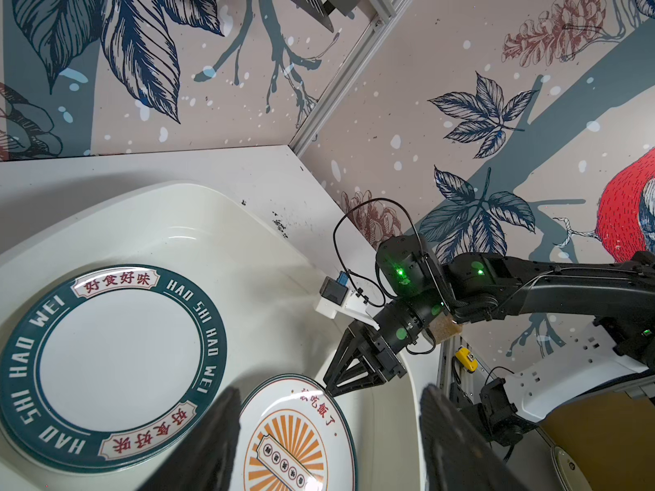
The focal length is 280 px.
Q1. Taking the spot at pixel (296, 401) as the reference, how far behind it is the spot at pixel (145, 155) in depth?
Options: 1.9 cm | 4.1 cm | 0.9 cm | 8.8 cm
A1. 8.8 cm

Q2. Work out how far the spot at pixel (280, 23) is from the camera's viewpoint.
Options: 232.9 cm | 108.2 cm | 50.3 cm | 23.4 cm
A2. 50.3 cm

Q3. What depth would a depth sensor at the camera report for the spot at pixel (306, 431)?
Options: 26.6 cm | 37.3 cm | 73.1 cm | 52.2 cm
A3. 37.3 cm

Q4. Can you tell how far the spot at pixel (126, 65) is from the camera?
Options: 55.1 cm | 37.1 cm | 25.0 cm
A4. 37.1 cm

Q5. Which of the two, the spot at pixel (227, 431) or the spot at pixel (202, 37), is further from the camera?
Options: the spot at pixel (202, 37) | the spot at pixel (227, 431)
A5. the spot at pixel (202, 37)

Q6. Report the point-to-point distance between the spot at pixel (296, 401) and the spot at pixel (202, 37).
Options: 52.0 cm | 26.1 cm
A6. 52.0 cm

